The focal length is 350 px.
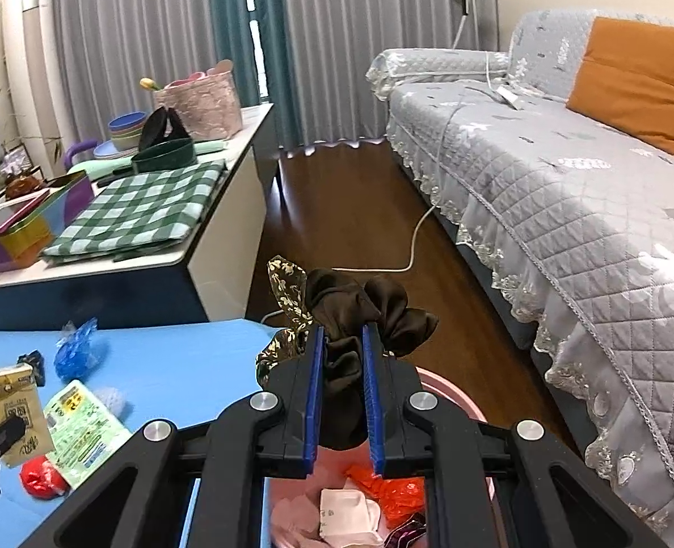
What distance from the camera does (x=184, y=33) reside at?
1.581 meters

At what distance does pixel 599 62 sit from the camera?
0.711m

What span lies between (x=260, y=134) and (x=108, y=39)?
172.8 cm

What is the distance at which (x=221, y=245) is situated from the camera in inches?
21.20

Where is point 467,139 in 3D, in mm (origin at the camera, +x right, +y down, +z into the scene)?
(305, -310, 728)

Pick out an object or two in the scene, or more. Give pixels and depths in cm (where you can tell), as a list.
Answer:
- white cable (413, 243)
- dark floral scrunchie (346, 326): 12.2 cm
- red scrap (42, 479)
- pink trash bin (302, 524): 40.9 cm
- grey quilted sofa (598, 220): 36.0 cm

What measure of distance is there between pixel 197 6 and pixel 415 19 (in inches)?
52.40

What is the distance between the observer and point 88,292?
387 mm

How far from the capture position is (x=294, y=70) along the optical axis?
1.805 meters

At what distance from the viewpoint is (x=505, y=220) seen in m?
0.606

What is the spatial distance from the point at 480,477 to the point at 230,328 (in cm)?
39.7

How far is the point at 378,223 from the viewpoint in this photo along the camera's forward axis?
4.029 feet

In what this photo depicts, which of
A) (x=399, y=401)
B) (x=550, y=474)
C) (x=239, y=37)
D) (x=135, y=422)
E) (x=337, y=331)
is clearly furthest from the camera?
(x=239, y=37)

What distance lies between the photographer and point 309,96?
1934 millimetres

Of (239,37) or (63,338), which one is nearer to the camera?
(63,338)

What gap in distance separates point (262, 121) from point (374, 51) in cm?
120.9

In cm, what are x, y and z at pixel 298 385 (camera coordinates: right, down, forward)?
(-1.0, 2.9, 8.8)

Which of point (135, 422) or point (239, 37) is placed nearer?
point (135, 422)
